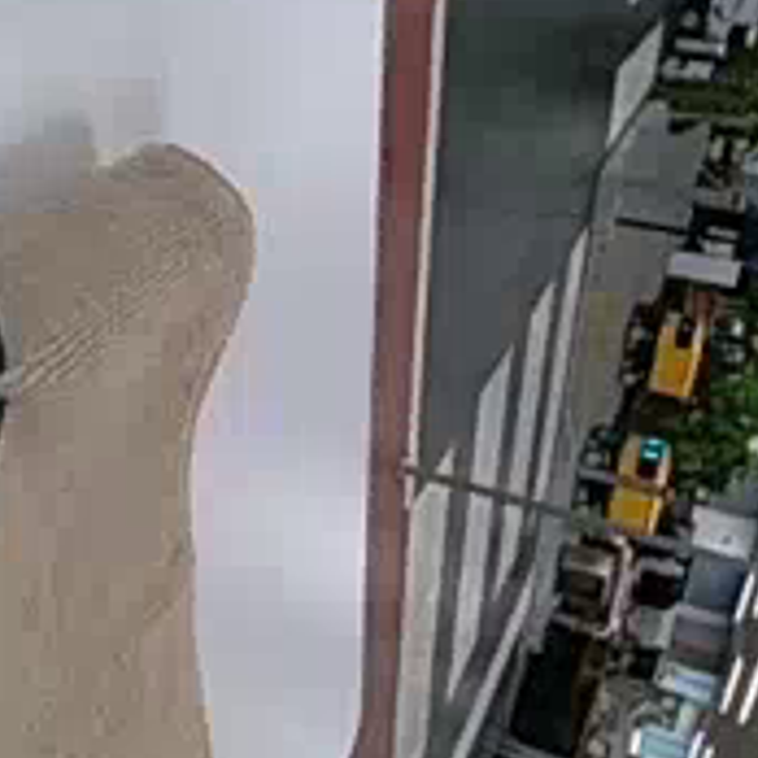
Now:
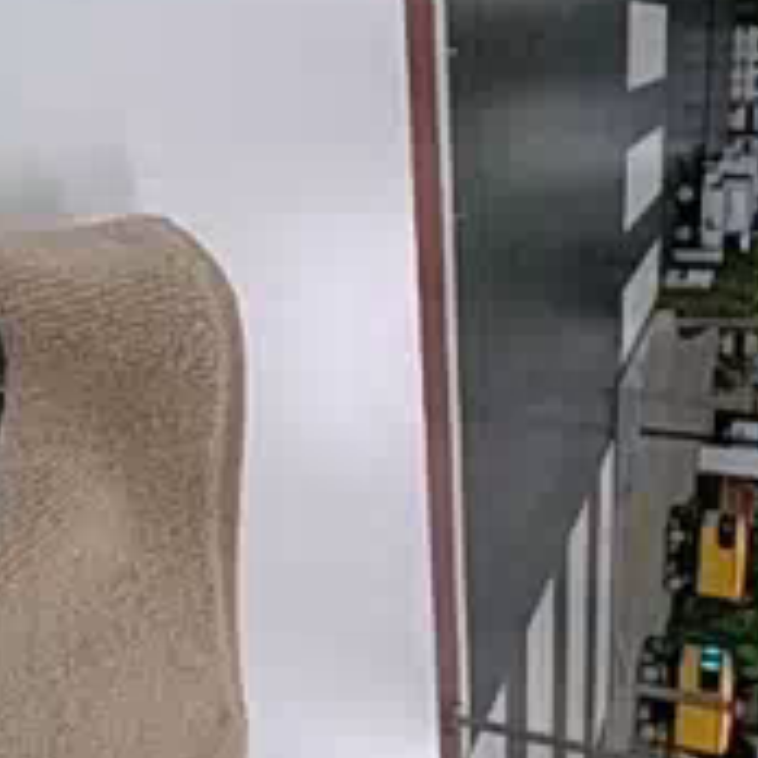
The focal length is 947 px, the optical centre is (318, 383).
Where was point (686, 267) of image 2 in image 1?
[686, 57]
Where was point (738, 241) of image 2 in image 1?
[745, 34]
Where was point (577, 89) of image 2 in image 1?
out of view
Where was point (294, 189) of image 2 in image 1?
out of view
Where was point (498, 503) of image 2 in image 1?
[465, 269]
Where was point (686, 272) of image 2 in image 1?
[685, 62]
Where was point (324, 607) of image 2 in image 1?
[255, 41]
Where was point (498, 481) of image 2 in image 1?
[468, 247]
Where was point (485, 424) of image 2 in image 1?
[461, 186]
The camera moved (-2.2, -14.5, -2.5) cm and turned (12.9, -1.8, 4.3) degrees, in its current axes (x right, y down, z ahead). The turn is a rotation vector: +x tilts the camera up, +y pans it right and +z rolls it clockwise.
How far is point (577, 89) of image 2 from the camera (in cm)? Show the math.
Match in image 1: out of view, so can't triangulate
Depth by eye ~ 492.9 cm
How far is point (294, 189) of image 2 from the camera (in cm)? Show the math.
Match in image 1: out of view, so can't triangulate
Depth by eye ~ 36.3 cm
